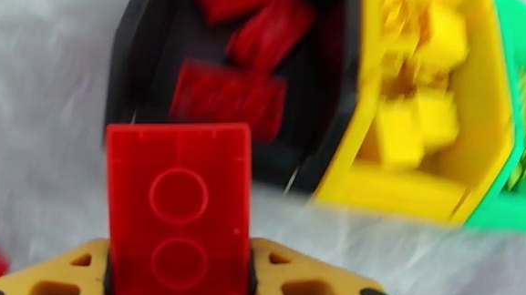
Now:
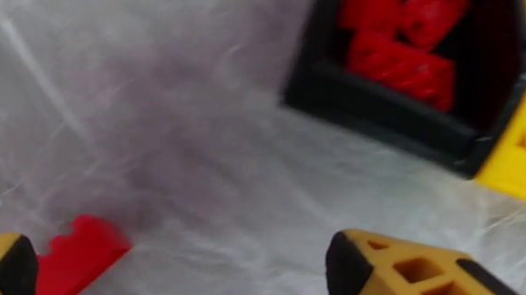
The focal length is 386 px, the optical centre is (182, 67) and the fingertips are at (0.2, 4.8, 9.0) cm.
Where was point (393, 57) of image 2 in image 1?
[218, 86]
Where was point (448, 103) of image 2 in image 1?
[282, 122]
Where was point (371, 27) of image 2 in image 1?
[204, 57]
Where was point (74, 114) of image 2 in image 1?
out of view
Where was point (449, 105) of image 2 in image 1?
[279, 125]
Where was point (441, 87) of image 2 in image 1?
[273, 109]
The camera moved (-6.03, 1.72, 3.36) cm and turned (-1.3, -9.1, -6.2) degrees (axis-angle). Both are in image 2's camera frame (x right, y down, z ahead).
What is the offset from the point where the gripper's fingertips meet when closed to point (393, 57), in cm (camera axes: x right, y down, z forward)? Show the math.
Match in image 1: (218, 86)
Lens distortion: too large to triangulate
Depth by eye ≈ 18.5 cm
Right of the camera ≈ 11.4 cm
Down from the camera ≈ -0.5 cm
Offset = (right, down, depth) − fingertips = (11.4, -0.5, 18.5) − (0.2, 4.8, 9.0) = (11.2, -5.3, 9.5) cm
Between the fingers? no
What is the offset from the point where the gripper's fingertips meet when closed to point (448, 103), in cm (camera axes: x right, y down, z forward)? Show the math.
Match in image 1: (282, 122)
Lens distortion: too large to triangulate
Depth by eye ≈ 17.2 cm
Right of the camera ≈ 14.7 cm
Down from the camera ≈ 2.0 cm
Offset = (right, down, depth) − fingertips = (14.7, 2.0, 17.2) − (0.2, 4.8, 9.0) = (14.5, -2.8, 8.2) cm
Between the fingers? no
